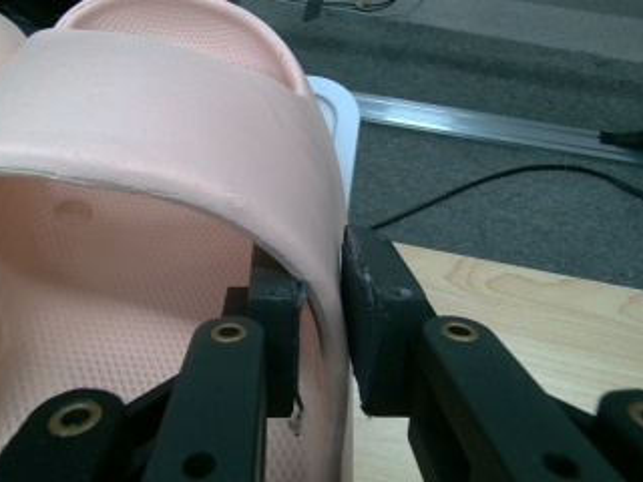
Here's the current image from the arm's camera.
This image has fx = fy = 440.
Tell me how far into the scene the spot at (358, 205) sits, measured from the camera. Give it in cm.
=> Approximately 109 cm.
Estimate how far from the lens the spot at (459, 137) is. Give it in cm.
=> Somewhere near 119 cm.
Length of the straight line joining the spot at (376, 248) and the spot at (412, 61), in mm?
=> It's about 1325 mm.
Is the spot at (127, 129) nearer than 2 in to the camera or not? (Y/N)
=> N
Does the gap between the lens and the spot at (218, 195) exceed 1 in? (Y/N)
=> Y
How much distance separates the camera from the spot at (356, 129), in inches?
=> About 7 in.
